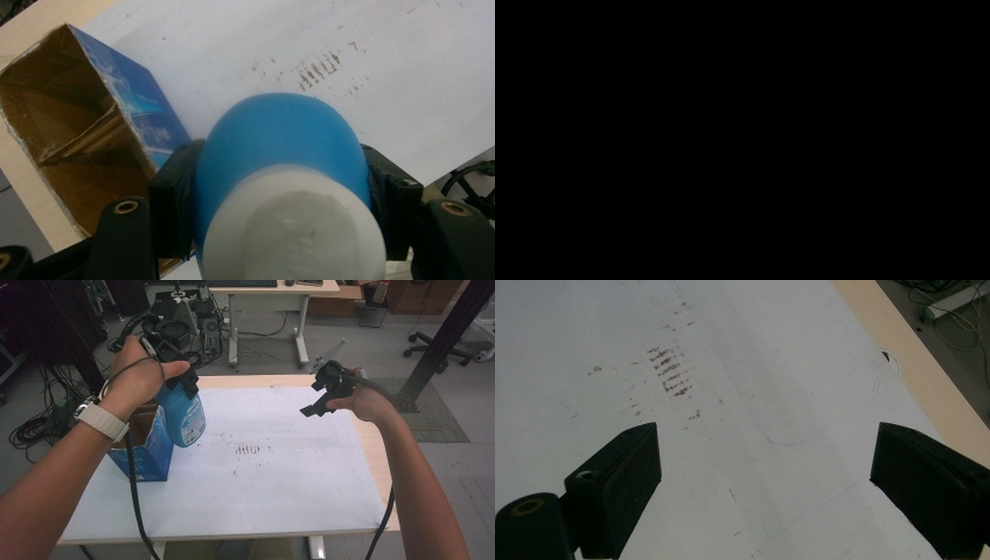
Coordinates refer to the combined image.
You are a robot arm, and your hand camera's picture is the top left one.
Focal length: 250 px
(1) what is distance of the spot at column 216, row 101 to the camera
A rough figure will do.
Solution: Its depth is about 39 cm.
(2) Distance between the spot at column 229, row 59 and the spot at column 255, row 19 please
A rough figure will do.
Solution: approx 7 cm
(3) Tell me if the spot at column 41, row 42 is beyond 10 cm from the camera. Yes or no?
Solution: Yes
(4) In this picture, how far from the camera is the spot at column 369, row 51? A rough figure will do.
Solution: Looks like 38 cm.
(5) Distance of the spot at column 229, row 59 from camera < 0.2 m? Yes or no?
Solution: No
